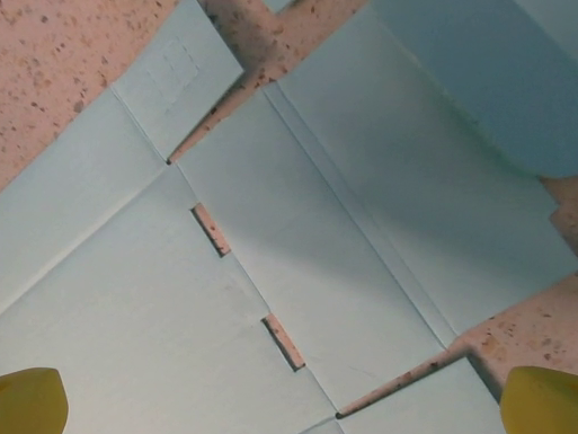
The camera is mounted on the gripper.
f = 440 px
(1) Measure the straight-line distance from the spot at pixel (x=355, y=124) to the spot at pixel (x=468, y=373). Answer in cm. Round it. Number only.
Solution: 8
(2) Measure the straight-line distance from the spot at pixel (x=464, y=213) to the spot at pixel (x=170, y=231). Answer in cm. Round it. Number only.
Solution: 10
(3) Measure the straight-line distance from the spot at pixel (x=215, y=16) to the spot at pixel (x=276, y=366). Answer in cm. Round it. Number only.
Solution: 12
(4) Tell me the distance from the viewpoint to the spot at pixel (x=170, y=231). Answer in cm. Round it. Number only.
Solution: 16
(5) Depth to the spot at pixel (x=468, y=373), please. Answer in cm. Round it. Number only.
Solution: 13
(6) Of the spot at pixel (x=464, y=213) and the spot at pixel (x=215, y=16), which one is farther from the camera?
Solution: spot at pixel (x=215, y=16)
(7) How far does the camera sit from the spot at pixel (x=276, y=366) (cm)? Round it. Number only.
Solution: 15
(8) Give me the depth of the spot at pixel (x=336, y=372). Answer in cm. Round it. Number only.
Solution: 14
